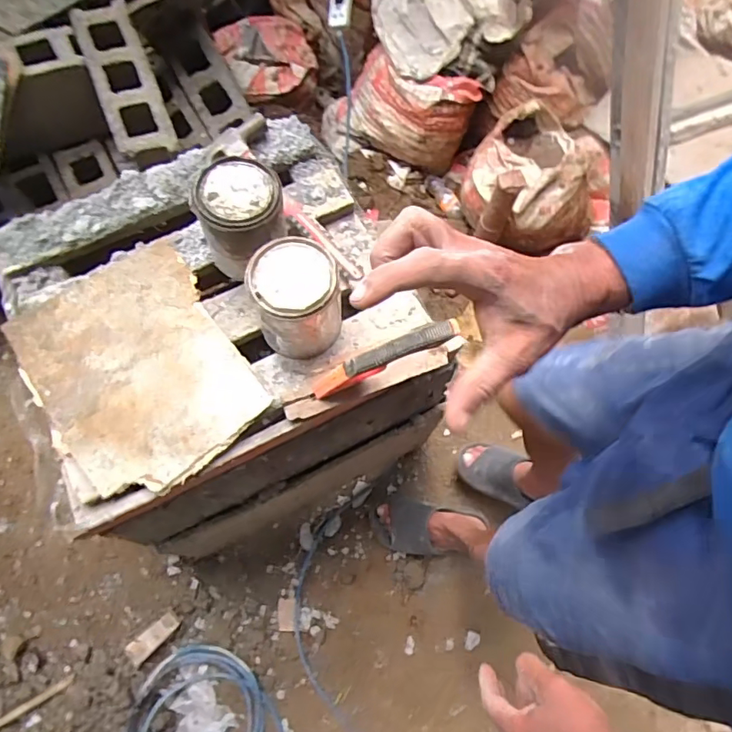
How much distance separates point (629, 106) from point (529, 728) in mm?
982

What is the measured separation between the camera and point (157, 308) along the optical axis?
2.301 feet

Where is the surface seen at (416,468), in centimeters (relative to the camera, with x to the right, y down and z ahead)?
(11.9, 24.3, 124.3)

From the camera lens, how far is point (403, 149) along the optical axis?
1.44 m

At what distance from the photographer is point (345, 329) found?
0.72 m

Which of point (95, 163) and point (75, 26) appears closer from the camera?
point (75, 26)

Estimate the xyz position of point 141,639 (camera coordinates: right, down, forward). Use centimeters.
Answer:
(-48.7, 59.4, 114.2)

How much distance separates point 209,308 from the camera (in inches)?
28.29

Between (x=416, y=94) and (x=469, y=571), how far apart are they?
3.878 ft

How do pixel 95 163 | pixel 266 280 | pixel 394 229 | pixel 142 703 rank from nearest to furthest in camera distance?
pixel 394 229 → pixel 266 280 → pixel 142 703 → pixel 95 163

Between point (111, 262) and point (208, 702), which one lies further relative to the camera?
point (208, 702)

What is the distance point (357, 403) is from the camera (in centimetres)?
70.1

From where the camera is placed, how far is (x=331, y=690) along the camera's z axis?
1.15 metres

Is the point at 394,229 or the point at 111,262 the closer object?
the point at 394,229

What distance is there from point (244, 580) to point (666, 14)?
1324mm

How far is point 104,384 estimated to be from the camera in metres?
0.66

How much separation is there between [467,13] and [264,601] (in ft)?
4.95

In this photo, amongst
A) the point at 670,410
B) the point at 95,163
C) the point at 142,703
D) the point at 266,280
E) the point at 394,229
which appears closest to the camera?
the point at 394,229

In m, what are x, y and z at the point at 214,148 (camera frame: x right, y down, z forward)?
(-0.222, -0.321, 0.774)

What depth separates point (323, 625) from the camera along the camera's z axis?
1.19 m

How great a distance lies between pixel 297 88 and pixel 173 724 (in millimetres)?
1669

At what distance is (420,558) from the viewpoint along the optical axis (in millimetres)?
1193

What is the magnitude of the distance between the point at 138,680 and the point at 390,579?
58.1cm
